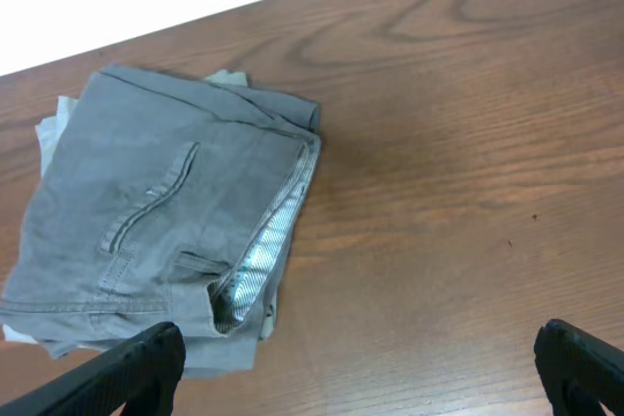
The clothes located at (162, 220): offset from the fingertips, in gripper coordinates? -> 0.168 meters to the left, then 0.076 meters down, then 0.208 meters forward
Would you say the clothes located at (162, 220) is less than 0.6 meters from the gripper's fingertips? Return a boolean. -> true
